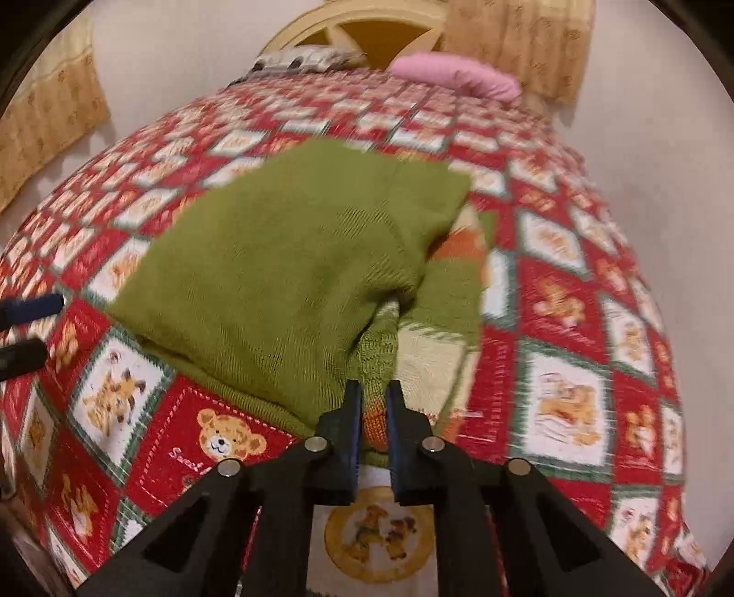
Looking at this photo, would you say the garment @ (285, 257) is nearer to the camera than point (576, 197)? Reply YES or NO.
YES

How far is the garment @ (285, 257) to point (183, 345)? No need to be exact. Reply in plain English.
Taking depth into account, the garment @ (285, 257) and point (183, 345) are 7 centimetres apart.

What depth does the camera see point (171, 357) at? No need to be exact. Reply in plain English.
The z-distance from the camera to point (171, 357) is 14 centimetres.

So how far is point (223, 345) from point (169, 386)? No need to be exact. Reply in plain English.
The distance of point (223, 345) from point (169, 386) is about 5 centimetres.

